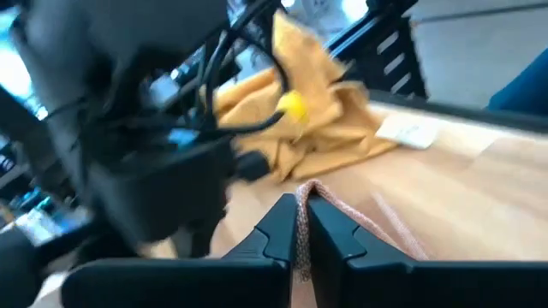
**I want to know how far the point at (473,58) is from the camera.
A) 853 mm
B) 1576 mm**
B) 1576 mm

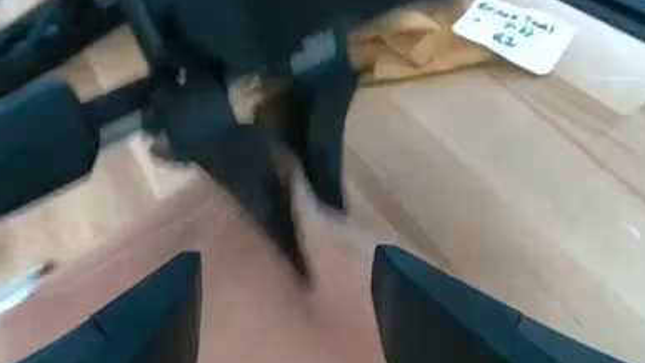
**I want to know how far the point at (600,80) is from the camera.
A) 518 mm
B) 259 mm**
B) 259 mm

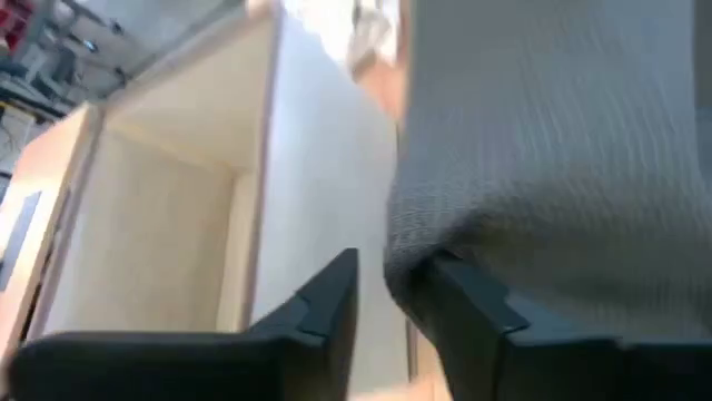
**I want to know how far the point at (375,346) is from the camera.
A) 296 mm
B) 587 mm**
A) 296 mm

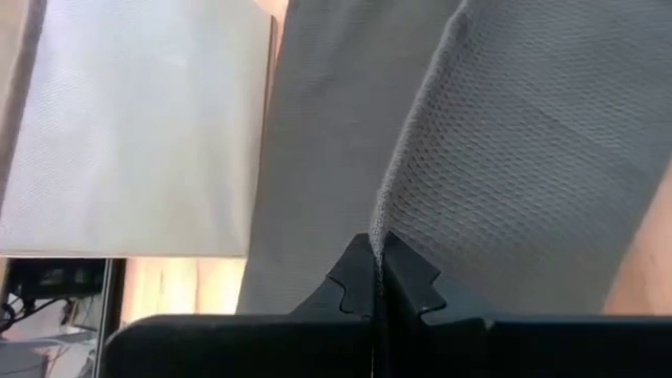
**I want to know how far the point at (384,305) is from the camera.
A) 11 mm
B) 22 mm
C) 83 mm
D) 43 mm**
C) 83 mm

